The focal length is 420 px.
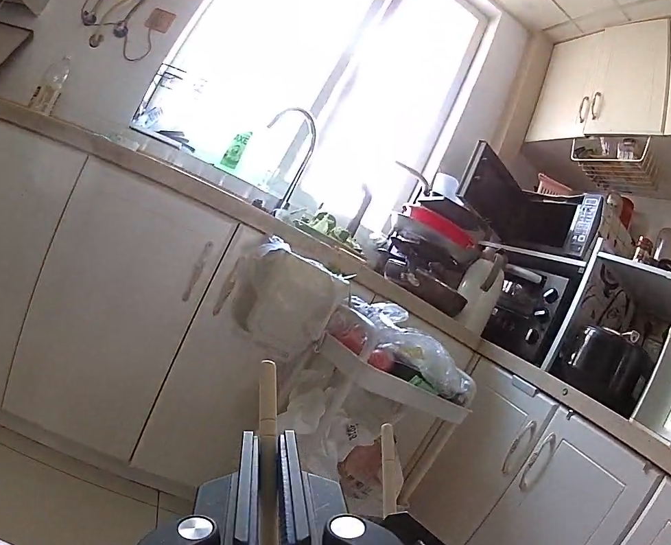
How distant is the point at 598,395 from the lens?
93.8cm

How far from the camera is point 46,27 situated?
3.494 feet

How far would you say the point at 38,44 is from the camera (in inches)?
41.82

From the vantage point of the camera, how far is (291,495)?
8.4 cm

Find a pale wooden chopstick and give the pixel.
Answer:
(267,413)

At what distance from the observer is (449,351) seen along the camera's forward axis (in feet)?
3.718

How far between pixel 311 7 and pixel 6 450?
1.869 metres

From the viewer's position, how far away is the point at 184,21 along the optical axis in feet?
4.136

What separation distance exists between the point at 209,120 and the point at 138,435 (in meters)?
1.086

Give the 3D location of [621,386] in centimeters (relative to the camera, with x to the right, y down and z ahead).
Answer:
(78.2, 25.8, 91.3)

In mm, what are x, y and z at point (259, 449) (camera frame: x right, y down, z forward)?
(-20, 48, 106)

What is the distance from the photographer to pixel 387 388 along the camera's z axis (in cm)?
76.1

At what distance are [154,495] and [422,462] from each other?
0.707 metres

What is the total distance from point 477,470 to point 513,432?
0.133m

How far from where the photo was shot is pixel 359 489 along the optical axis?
901 mm

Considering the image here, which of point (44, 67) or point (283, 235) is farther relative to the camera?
point (44, 67)

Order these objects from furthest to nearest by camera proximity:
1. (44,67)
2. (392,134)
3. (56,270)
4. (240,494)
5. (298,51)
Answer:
(392,134) → (298,51) → (44,67) → (56,270) → (240,494)

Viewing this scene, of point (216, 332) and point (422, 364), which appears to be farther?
point (216, 332)
